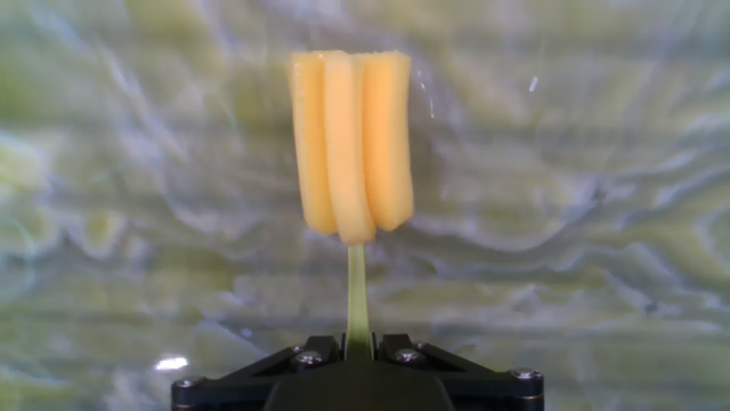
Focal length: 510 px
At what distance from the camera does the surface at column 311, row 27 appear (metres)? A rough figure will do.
Estimated at 0.22 m.

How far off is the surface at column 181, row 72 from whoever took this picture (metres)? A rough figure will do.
Roughly 0.23 m from the viewpoint.

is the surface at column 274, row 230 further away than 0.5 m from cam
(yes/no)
no

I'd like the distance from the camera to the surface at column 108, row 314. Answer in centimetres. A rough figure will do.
Approximately 30 cm.

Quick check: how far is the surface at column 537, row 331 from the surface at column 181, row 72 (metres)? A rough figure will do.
Estimated: 0.23 m.

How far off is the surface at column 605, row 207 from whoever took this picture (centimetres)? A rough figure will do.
I'd estimate 25 cm.

